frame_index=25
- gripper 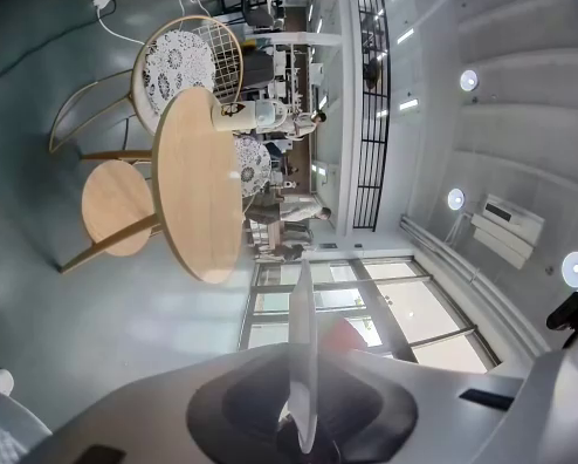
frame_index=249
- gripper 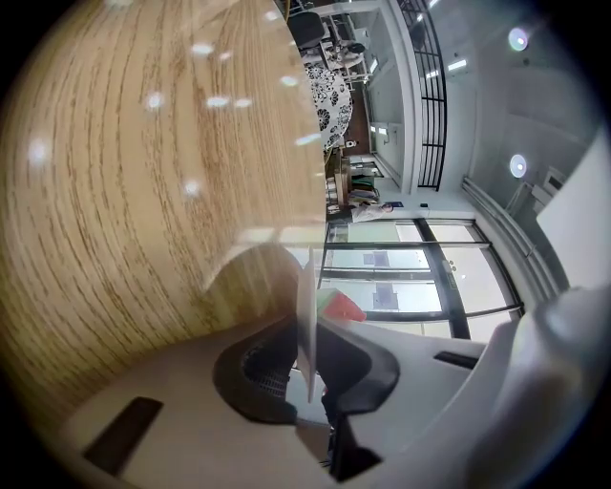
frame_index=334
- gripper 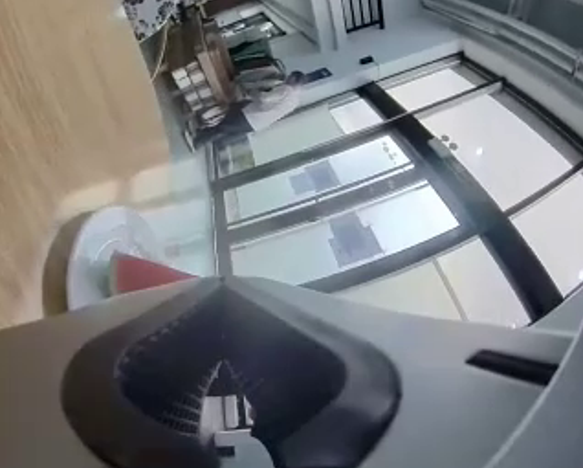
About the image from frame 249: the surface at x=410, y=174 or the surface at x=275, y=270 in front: the surface at x=275, y=270
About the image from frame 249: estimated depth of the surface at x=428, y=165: 2.95 m
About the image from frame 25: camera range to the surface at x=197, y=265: 0.37 m
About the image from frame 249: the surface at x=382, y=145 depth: 4.25 m
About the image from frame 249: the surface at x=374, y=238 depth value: 3.06 m
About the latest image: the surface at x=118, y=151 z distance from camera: 0.22 m
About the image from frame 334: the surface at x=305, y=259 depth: 2.80 m
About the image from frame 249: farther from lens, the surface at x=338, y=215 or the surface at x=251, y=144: the surface at x=338, y=215
